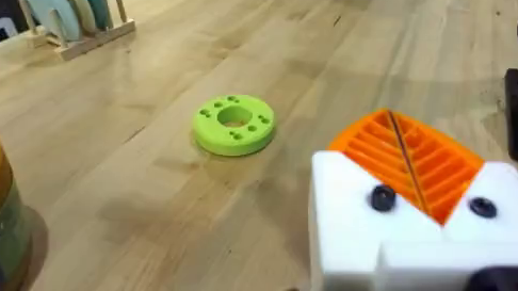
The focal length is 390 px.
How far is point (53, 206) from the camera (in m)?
0.339
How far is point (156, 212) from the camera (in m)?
0.339
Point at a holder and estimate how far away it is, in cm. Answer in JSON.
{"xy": [39, 36], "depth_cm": 56.8}
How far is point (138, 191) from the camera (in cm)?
35.8
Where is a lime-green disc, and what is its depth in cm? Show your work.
Location: (233, 122)
Edge pixels: (193, 125), (274, 125)
Span in pixels = 274 - 193 = 81 px
True span ≈ 8.5 cm
Depth = focal length * true span / span in pixels = 390 * 8.5 / 81 = 40.9 cm
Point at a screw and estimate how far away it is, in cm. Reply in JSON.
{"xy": [386, 204], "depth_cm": 10.6}
